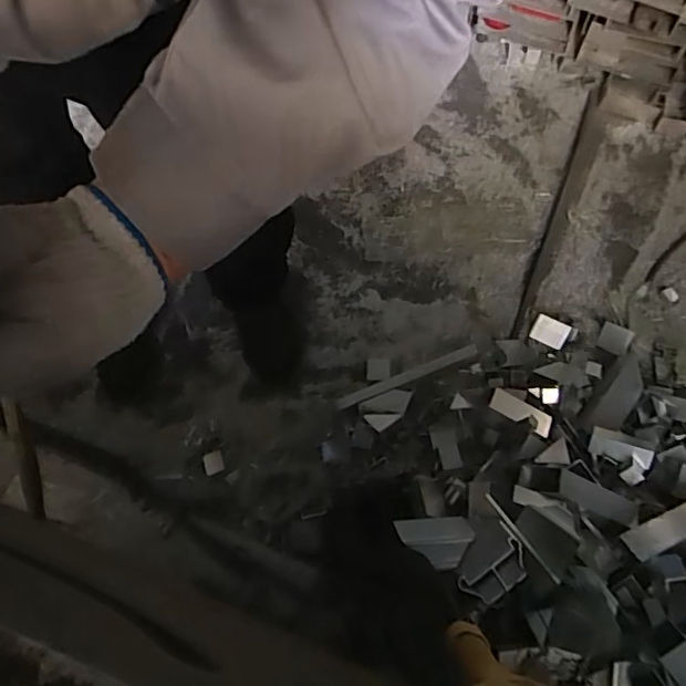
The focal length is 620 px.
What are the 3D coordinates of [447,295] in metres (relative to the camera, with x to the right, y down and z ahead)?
(0.193, -0.087, 1.142)

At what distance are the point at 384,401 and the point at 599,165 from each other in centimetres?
63.4

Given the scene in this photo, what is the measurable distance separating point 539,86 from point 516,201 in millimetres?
297

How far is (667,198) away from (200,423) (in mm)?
947

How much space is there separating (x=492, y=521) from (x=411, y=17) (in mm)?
650

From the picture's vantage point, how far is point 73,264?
0.29 metres

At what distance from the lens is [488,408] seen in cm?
99.0

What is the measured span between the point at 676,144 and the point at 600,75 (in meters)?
0.20

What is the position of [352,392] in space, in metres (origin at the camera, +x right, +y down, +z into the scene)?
(0.017, 0.087, 1.089)

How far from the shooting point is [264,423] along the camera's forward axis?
42.59 inches

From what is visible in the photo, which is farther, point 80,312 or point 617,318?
point 617,318

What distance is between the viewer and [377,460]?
1005 millimetres

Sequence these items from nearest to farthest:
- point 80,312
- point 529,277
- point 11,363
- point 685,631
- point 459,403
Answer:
point 11,363 < point 80,312 < point 685,631 < point 459,403 < point 529,277

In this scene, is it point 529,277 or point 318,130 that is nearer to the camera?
point 318,130

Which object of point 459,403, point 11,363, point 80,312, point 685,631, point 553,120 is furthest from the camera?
point 553,120

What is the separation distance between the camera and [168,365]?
3.719 ft

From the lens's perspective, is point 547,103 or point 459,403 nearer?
point 459,403

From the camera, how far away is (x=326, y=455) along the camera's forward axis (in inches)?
41.06

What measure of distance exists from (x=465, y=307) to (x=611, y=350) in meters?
0.26

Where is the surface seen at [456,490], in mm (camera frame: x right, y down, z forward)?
(164, 214, 895)

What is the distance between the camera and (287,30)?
0.29 m

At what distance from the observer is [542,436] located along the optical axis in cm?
92.9

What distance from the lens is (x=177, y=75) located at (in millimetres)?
304
